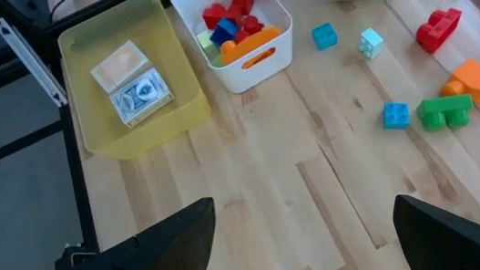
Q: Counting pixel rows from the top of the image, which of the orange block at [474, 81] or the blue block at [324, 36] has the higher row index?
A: the orange block
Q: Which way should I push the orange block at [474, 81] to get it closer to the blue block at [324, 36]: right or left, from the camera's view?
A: left
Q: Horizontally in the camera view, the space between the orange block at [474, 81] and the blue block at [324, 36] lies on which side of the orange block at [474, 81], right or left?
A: left
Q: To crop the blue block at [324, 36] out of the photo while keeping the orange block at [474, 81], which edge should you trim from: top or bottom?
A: top
